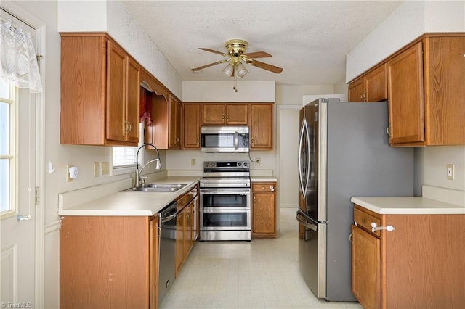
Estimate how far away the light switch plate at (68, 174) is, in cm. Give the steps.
Edge pixels: (70, 164), (70, 181)
Physical size ≈ 12.3 cm
Size in the image = 181 - 164 = 17 px
Focal length ≈ 300 px
Depth = focal length × physical size / size in the image = 300 × 12.3 / 17 = 217.1 cm
